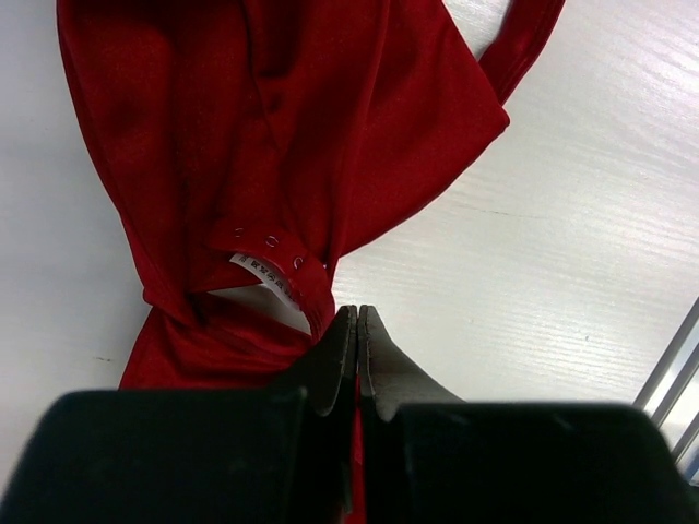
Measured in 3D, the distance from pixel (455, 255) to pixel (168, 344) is 0.121 meters.
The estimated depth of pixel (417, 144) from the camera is 0.135 meters.
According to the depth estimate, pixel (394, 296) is 0.188 meters from the camera.
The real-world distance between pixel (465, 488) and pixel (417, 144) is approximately 0.118 meters.
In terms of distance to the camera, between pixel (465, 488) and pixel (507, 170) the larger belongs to pixel (507, 170).
